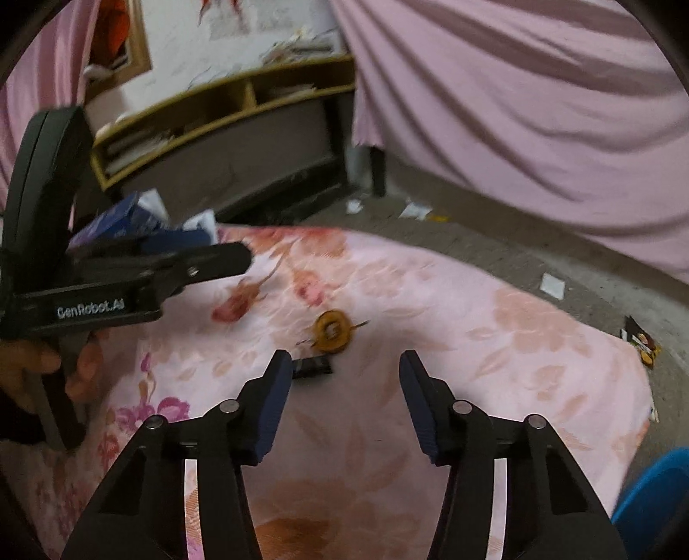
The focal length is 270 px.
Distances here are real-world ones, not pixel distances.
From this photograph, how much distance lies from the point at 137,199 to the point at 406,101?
33.85 inches

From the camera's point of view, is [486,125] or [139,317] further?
[486,125]

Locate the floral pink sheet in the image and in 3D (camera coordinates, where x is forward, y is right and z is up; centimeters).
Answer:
[495, 310], at (14.6, 9.6, -1.4)

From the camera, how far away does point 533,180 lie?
587 millimetres

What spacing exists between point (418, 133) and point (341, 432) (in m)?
0.942

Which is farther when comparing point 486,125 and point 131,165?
point 486,125

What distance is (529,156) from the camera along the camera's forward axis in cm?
55.3

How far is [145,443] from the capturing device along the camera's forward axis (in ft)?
0.170

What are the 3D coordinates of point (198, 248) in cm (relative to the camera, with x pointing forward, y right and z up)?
(11.8, -7.1, 1.9)

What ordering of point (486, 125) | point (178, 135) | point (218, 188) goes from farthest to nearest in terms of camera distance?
point (218, 188) > point (178, 135) > point (486, 125)

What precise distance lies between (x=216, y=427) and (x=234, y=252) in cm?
9.3

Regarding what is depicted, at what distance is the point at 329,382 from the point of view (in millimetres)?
143

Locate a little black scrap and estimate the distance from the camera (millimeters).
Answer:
(313, 366), 145 millimeters

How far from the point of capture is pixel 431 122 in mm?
719

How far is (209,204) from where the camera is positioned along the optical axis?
1047 mm

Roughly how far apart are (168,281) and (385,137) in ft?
3.432

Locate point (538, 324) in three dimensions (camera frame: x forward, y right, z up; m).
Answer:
(0.130, 0.122, -0.023)

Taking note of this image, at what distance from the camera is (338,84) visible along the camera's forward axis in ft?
2.762

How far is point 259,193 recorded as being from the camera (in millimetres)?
1156
